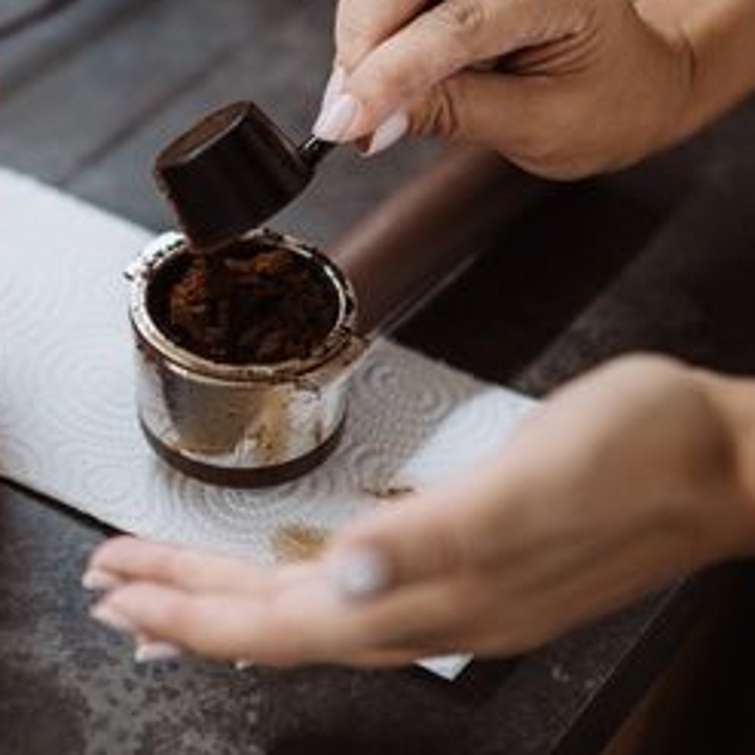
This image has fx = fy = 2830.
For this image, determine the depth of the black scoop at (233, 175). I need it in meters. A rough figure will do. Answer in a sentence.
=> From where the picture was taken, the black scoop at (233, 175) is about 0.77 meters away.
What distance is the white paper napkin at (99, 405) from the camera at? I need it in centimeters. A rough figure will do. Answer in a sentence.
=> The camera is separated from the white paper napkin at (99, 405) by 85 centimeters.
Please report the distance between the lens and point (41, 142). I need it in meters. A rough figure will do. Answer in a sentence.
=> The camera sees point (41, 142) at a depth of 0.97 meters.
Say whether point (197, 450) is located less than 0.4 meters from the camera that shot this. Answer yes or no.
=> No.
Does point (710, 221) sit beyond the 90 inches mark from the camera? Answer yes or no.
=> No.
